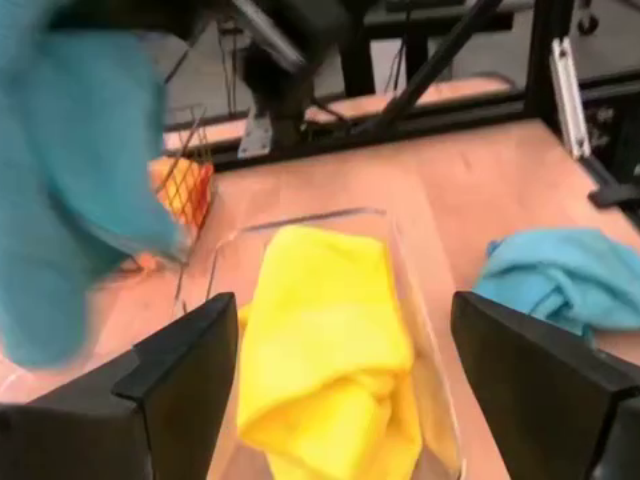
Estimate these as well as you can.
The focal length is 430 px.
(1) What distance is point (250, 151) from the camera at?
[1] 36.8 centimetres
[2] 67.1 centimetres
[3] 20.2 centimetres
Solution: [2]
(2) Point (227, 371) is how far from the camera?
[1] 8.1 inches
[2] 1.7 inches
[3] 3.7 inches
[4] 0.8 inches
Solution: [3]
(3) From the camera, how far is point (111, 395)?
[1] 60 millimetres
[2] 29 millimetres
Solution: [1]
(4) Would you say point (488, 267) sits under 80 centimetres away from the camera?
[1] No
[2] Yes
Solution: [2]
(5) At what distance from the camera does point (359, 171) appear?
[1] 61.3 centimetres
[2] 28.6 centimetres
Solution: [1]
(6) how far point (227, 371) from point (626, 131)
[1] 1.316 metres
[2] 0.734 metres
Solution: [2]
